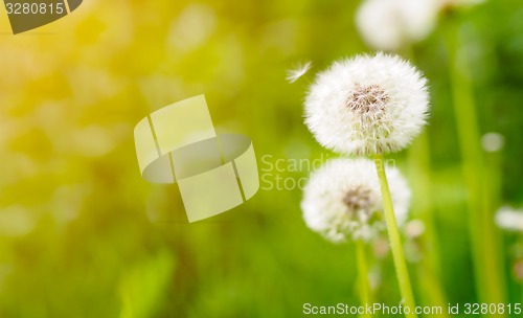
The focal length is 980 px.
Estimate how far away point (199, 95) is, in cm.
44.1
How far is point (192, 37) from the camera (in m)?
0.458
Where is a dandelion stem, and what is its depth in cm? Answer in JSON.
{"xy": [476, 182], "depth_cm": 44.2}
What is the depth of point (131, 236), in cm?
44.1
